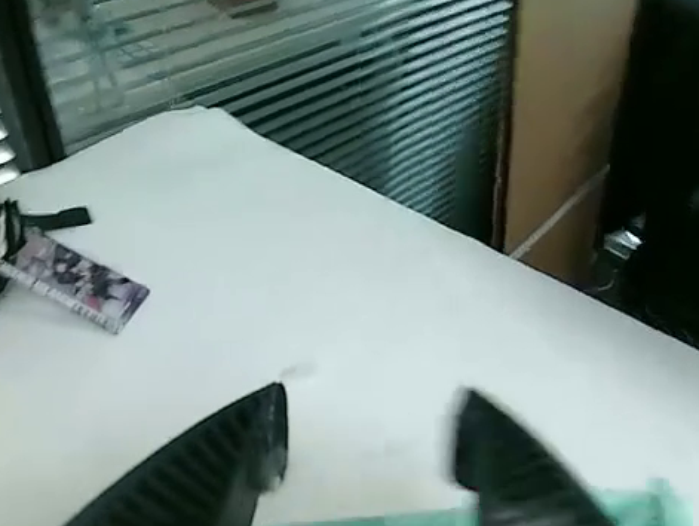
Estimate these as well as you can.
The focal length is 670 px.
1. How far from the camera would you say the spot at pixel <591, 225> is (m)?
1.468 metres.
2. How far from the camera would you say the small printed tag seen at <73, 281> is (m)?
0.475 metres.
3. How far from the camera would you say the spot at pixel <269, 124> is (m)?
0.857 metres.
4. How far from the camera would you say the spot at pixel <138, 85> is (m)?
0.706 metres.
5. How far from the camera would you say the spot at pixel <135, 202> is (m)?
0.593 metres.
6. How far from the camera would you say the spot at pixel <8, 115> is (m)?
0.612 metres.
